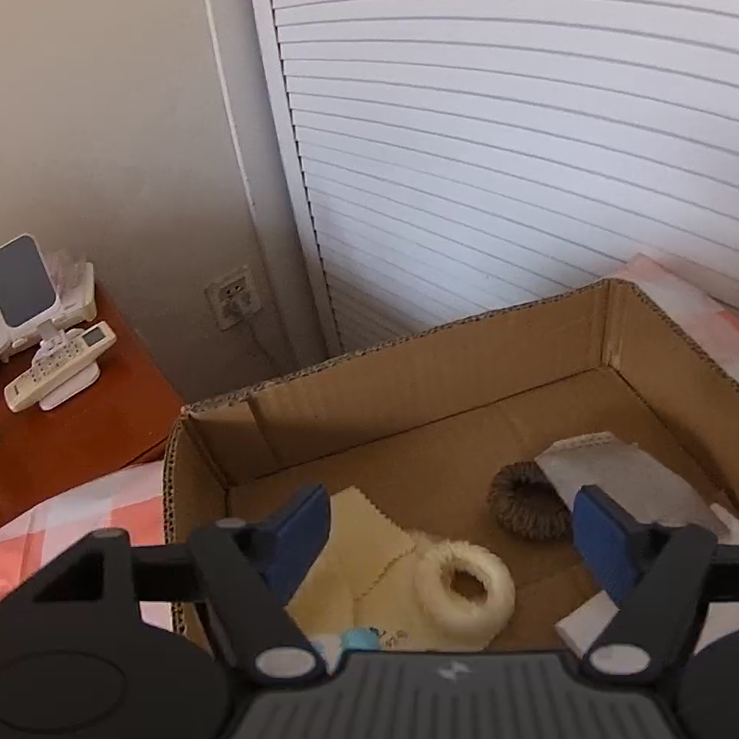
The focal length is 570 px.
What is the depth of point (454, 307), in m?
0.70
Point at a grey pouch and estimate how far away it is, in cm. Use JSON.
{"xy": [618, 473], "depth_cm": 24.1}
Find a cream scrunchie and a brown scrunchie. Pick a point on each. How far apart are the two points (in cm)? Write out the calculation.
Cream scrunchie: at (462, 586), depth ≈ 23.9 cm
Brown scrunchie: at (528, 502), depth ≈ 25.4 cm
Difference across the image ≈ 4.6 cm
Depth difference = 25.4 - 23.9 = 1.5 cm
Straight-line distance = √(difference across the image² + depth difference²) = √(4.6² + 1.5²) = 4.8 cm
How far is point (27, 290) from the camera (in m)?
0.43
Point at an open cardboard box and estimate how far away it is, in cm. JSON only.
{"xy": [679, 336], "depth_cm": 26.6}
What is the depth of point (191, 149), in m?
0.71
